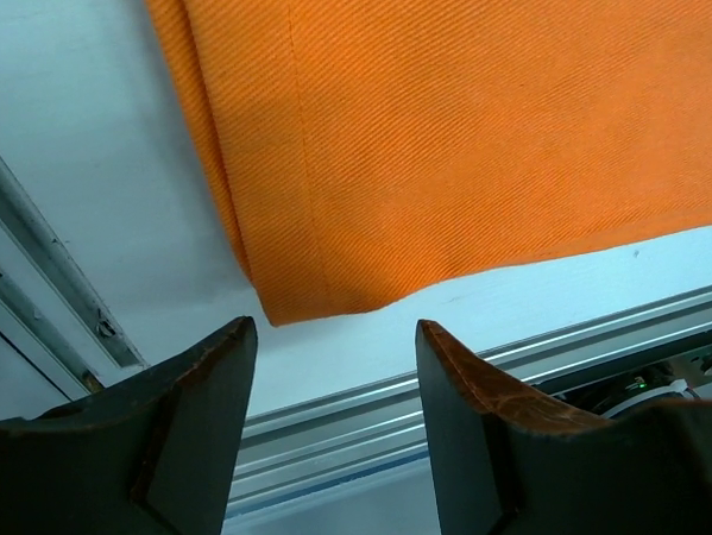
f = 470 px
The camera sees point x=407, y=466 at a depth of 0.317 m.
The camera sees point x=636, y=312 at a depth of 0.281 m.
The camera sees point x=648, y=391 at a depth of 0.287 m.
The camera sees point x=276, y=356 at a depth of 0.190 m.
